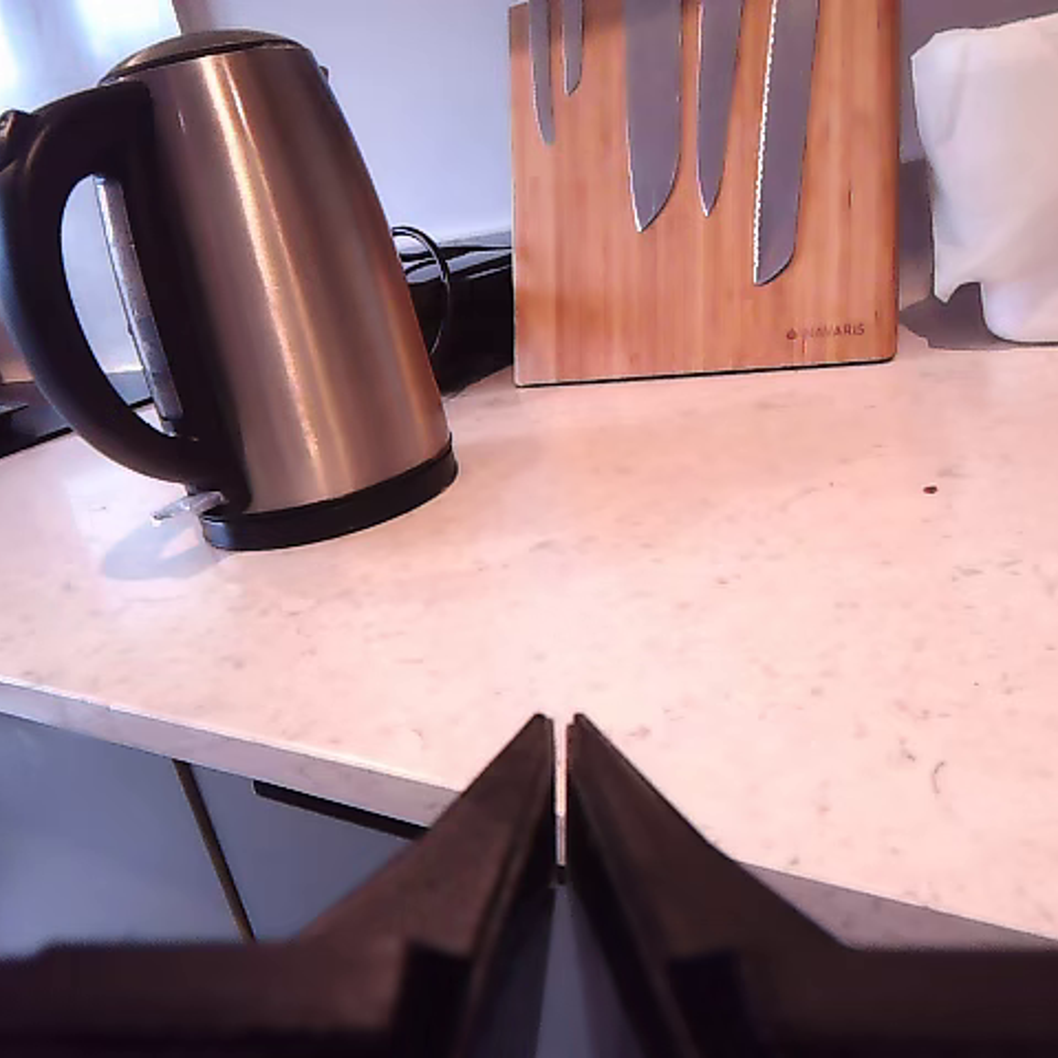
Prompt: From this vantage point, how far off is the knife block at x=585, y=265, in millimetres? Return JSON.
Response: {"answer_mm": 737}

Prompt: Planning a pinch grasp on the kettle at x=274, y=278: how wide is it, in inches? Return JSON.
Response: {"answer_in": 7.5}

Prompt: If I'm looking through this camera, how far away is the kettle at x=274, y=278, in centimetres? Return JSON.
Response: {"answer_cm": 48.5}

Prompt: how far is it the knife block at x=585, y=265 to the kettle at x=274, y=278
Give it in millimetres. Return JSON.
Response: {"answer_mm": 308}

